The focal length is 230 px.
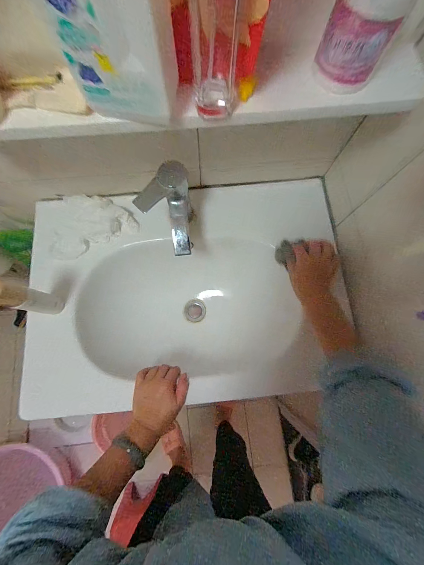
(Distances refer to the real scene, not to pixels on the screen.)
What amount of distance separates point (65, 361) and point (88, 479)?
234mm

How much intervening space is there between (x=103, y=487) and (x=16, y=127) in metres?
0.478

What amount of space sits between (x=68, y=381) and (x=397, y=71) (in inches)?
28.20

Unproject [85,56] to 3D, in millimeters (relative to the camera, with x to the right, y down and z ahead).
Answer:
(-104, -187, 193)

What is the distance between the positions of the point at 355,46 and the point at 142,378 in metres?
0.545

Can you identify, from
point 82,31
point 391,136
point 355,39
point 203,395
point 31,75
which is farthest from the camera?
point 203,395

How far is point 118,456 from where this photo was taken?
0.369 meters

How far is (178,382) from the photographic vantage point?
45.8 centimetres

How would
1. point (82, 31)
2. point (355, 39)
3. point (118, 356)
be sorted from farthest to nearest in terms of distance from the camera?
point (118, 356) > point (355, 39) > point (82, 31)

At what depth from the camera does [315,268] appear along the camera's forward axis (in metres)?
0.467

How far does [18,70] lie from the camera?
0.237 m

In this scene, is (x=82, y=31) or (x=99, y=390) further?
(x=99, y=390)

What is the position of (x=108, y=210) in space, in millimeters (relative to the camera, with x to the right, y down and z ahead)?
(-226, -157, 509)

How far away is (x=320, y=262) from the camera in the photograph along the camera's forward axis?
1.523ft

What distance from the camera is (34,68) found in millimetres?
237

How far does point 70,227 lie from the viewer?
1.674ft

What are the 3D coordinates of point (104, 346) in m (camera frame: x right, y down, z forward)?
(-0.247, 0.148, 0.533)

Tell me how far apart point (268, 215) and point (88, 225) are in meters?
0.457

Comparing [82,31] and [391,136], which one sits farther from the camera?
[391,136]

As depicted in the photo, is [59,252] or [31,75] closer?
[31,75]

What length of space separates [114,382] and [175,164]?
0.478m

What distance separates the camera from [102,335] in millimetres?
531

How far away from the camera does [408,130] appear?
333 mm
